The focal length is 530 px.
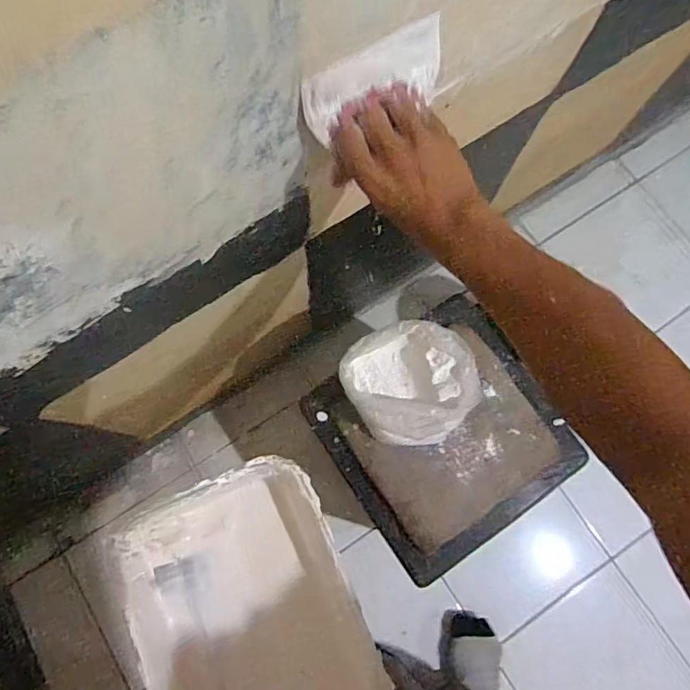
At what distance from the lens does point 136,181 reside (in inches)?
14.18

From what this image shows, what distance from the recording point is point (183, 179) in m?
0.39

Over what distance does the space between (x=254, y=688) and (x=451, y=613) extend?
0.81 meters

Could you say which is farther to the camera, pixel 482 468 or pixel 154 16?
pixel 482 468

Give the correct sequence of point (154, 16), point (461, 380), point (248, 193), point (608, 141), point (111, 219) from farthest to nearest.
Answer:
point (608, 141) → point (461, 380) → point (248, 193) → point (111, 219) → point (154, 16)

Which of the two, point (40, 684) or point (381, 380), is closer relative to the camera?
point (381, 380)

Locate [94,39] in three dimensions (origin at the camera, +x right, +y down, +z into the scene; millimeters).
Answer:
(-122, -149, 250)

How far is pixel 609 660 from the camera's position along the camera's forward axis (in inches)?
36.09

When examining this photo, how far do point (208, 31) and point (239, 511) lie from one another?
11.36 inches

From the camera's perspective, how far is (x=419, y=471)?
70.2 centimetres

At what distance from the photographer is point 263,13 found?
302 millimetres

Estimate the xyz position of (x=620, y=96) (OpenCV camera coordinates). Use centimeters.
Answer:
(53.9, -48.9, 104.5)

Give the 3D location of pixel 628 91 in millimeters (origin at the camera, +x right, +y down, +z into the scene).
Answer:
(546, -490, 1029)

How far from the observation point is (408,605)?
41.19 inches

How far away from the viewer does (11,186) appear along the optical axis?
298 millimetres

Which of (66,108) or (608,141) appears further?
(608,141)

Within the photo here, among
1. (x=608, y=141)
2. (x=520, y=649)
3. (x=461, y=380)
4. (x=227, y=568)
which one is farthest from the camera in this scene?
(x=608, y=141)

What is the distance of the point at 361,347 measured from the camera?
685mm

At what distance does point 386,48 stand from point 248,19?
13.4 centimetres

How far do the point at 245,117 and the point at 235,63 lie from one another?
0.183ft

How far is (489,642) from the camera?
100.4 centimetres

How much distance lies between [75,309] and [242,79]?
246mm

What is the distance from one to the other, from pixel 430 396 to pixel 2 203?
1.718 ft
